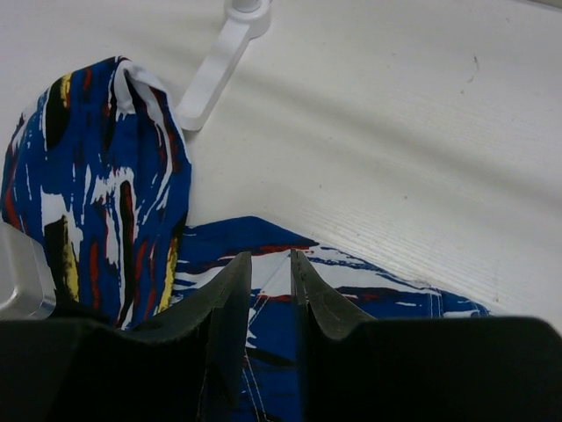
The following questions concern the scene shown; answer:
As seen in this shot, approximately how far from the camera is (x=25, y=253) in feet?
0.494

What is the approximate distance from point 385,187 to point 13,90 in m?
0.458

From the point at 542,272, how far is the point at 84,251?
0.420m

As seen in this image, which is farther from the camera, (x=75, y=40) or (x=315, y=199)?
(x=75, y=40)

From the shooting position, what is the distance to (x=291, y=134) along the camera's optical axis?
1.255ft

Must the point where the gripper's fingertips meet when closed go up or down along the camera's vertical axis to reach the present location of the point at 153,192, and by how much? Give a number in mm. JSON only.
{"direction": "up", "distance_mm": 40}

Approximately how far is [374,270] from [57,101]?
0.328 meters

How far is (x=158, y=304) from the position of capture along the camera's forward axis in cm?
28.3

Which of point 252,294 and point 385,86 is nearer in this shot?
point 252,294

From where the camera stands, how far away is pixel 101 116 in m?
0.344

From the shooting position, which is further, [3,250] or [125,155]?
[125,155]

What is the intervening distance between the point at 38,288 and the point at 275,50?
37.7 cm

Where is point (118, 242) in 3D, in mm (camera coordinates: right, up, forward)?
(-150, -26, 317)

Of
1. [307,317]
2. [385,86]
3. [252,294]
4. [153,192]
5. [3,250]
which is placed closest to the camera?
[307,317]

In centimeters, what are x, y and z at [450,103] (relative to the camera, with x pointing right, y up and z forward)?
(18.9, 12.4, 38.9)

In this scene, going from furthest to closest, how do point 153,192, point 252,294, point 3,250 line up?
1. point 153,192
2. point 252,294
3. point 3,250

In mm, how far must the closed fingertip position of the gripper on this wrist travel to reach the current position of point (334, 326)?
79

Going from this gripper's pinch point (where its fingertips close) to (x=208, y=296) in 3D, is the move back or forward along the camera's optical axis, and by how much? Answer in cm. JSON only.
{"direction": "back", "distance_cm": 5.5}

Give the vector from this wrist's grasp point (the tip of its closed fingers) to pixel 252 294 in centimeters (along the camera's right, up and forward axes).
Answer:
(-1.9, -4.6, 13.4)

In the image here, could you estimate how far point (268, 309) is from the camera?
27.7cm

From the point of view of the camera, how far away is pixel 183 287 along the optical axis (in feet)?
0.956

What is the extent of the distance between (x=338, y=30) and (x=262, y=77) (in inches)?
4.73

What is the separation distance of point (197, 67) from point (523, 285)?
1.381 feet

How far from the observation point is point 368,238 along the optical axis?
33.7cm

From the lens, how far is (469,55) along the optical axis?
413 millimetres

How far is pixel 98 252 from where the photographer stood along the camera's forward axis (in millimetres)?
313

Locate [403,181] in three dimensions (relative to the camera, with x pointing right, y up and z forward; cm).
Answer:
(12.4, 3.3, 35.7)
